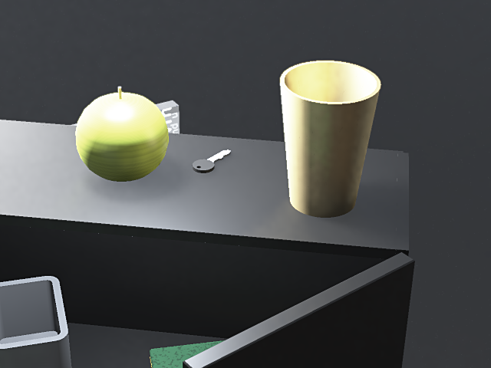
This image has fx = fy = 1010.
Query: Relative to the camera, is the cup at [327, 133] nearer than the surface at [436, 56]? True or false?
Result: True
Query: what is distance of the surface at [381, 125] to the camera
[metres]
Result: 4.27
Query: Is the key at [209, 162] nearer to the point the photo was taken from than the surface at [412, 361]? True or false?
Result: True
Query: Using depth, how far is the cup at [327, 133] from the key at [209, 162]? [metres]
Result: 0.15
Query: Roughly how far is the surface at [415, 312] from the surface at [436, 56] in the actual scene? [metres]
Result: 2.03
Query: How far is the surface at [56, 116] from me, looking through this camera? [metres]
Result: 4.30
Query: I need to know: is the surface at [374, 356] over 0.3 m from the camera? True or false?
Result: True
